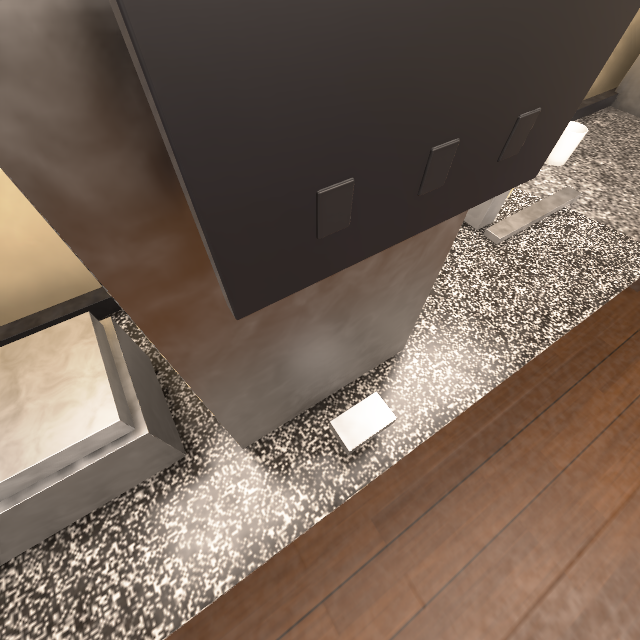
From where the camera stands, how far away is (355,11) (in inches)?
5.51

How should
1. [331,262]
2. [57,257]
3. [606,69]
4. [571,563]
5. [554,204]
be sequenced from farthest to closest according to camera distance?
[606,69] → [571,563] → [554,204] → [57,257] → [331,262]

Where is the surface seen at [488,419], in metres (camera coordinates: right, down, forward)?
(0.995, 0.587, 1.861)

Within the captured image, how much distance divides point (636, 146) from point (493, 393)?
1.559 metres

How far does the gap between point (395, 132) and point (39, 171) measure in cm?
22.9

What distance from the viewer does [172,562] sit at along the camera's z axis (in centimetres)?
68.8

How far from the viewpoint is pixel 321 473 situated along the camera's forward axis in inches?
31.11

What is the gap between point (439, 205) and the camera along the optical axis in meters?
0.295

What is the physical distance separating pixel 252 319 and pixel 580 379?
7.828ft

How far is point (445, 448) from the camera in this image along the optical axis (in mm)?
1767

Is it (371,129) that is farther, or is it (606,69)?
(606,69)

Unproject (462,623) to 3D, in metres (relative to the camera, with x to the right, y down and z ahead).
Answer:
(0.616, 1.313, 1.363)

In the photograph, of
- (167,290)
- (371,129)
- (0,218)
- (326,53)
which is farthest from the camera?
(0,218)

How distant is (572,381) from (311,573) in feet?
6.230

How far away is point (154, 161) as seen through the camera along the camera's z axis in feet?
0.766

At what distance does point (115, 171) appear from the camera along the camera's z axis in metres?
0.225

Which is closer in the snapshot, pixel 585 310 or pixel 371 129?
pixel 371 129

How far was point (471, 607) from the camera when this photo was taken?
1.393 metres

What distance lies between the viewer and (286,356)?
1.899 feet

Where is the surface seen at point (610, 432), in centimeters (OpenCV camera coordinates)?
(168.2, 65.2, 182.6)

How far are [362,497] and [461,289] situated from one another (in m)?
1.176

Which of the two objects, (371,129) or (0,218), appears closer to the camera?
(371,129)

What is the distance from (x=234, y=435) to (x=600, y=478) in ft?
6.700
